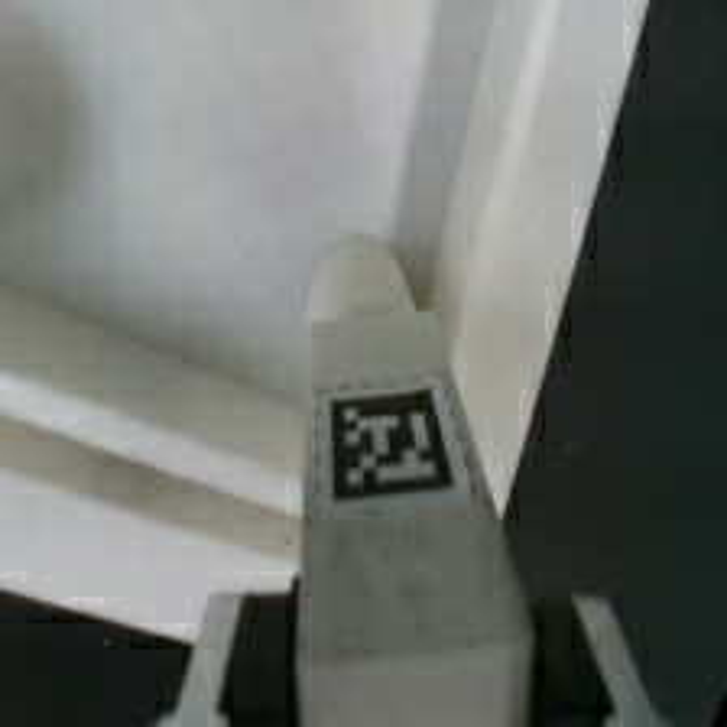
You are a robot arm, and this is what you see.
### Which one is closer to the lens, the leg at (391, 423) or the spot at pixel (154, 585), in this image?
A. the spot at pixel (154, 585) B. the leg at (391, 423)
B. the leg at (391, 423)

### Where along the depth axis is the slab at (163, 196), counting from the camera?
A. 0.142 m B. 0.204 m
A. 0.142 m

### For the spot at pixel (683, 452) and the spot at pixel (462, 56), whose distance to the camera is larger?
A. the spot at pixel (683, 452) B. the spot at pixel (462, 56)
A. the spot at pixel (683, 452)

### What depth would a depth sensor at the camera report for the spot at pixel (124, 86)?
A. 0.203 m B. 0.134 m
B. 0.134 m

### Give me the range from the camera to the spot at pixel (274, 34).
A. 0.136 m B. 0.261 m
A. 0.136 m

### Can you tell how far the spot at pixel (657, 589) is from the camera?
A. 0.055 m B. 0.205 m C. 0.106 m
B. 0.205 m

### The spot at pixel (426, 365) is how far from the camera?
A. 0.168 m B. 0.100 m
B. 0.100 m

